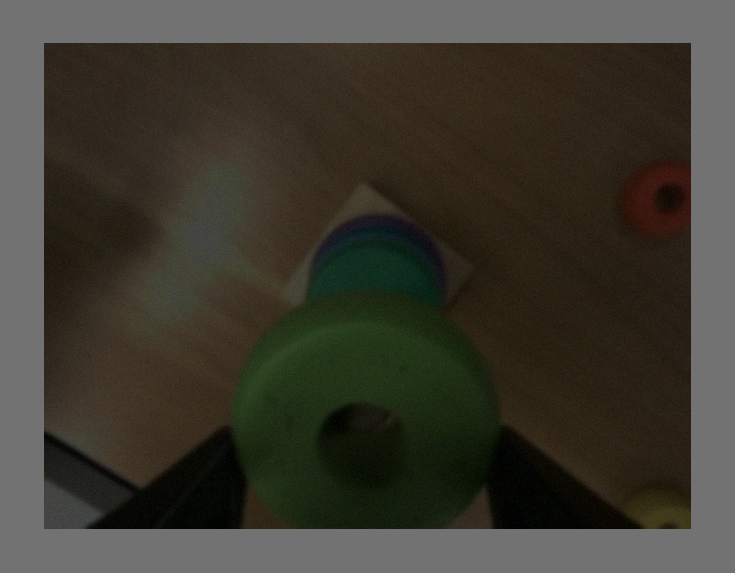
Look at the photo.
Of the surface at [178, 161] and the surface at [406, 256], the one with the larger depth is the surface at [178, 161].
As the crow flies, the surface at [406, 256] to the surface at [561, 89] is 163 mm.
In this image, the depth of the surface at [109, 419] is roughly 299 mm.
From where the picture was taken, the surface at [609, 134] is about 257 mm away.
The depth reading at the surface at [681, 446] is 289 mm.
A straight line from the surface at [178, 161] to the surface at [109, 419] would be 187 mm long.
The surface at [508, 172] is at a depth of 263 mm.
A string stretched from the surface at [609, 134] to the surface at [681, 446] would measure 214 mm.
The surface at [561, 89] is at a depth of 254 mm.
